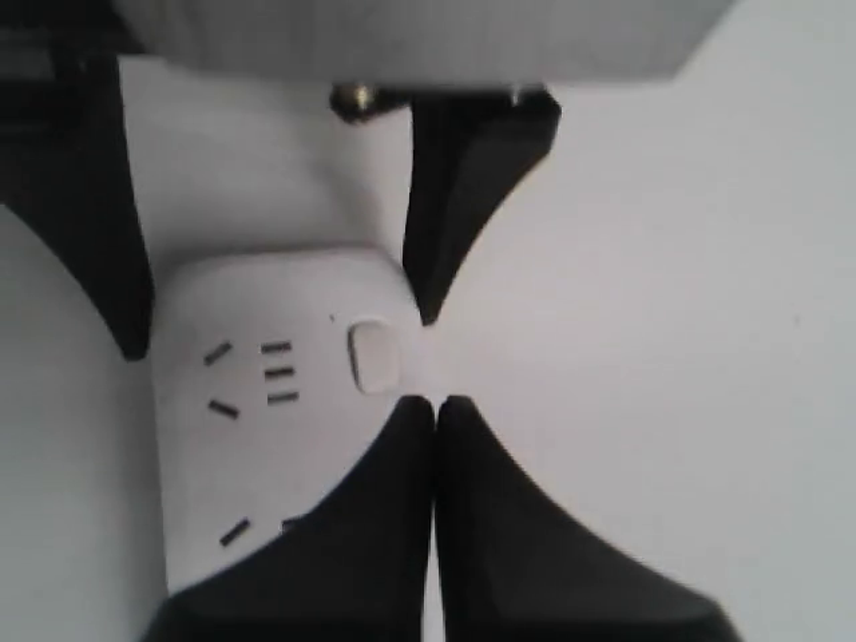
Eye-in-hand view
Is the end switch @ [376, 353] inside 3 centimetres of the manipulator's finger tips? no
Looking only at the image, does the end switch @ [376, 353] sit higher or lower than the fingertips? higher
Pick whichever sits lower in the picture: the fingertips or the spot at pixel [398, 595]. the spot at pixel [398, 595]
